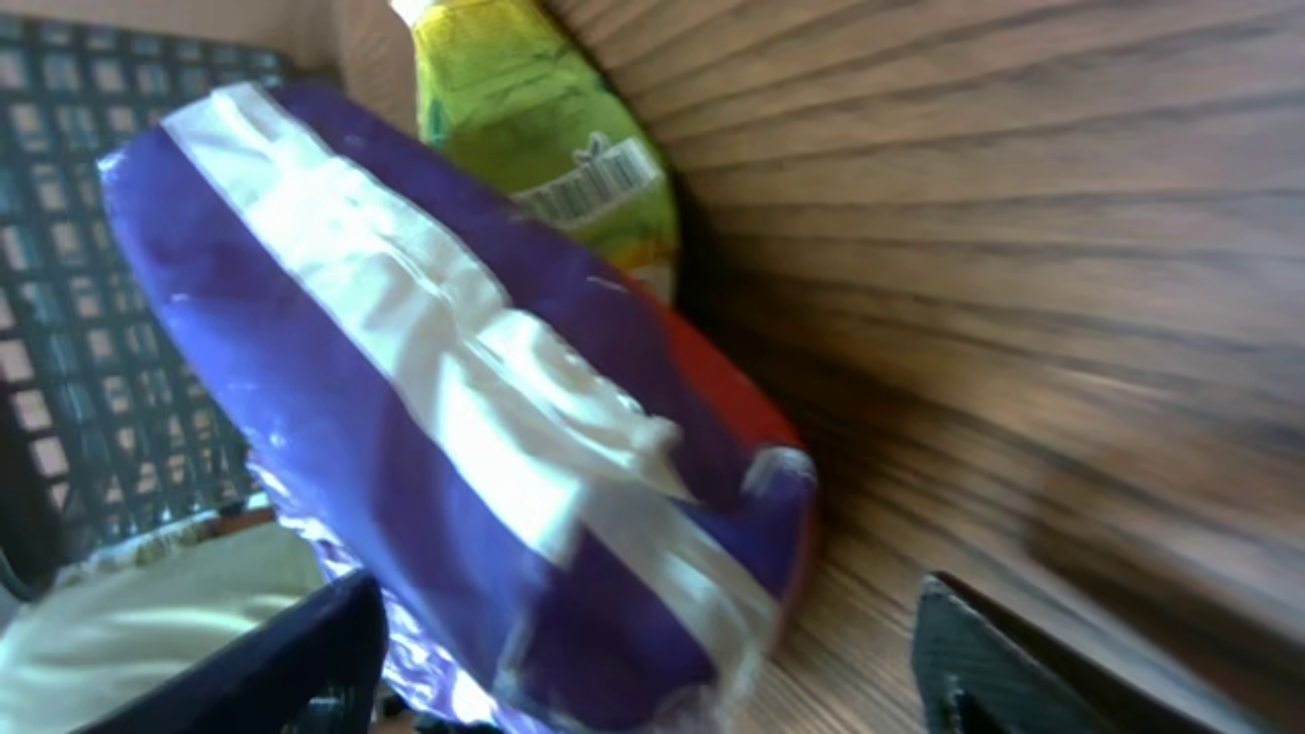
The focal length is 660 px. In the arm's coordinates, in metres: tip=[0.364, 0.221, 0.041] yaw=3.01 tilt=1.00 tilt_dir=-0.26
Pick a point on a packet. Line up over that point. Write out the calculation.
Packet: at (523, 119)
Going straight down, the gripper lands at: (882, 506)
Error right in the image ≈ -0.096 m
Error up in the image ≈ 0.068 m
Image right, in the arm's axes = (cos(yaw), sin(yaw)) = (cos(3.01), sin(3.01)) = (-0.991, 0.131)
Image up, in the arm's axes = (-sin(yaw), cos(yaw)) = (-0.131, -0.991)
Move = error right × image right + error up × image up = -0.096 × (-0.991, 0.131) + 0.068 × (-0.131, -0.991) = (0.086, -0.080) m
New position = tip + move = (0.364, 0.221) + (0.086, -0.080) = (0.450, 0.141) m
Length of the move = √(0.086² + (-0.080)²) = 0.117 m
Lined up before the move (within 0.02 m)? 0.117 ≥ 0.02, so no
